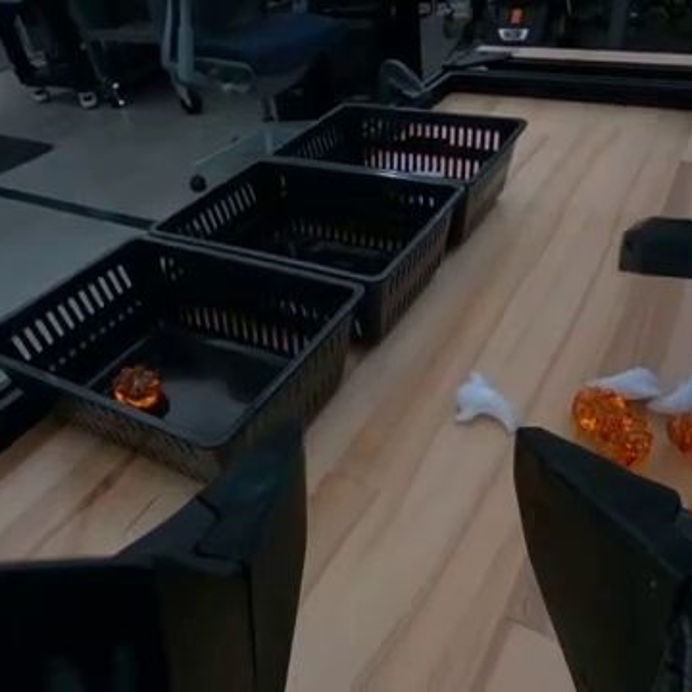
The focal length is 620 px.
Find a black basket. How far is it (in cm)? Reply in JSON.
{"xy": [229, 320], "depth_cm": 34.7}
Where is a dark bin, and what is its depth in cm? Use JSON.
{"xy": [421, 143], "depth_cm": 47.5}
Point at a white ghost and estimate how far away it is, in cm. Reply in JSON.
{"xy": [481, 402], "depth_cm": 28.9}
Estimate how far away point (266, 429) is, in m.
0.25
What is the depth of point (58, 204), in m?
2.56
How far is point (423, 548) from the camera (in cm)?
23.8
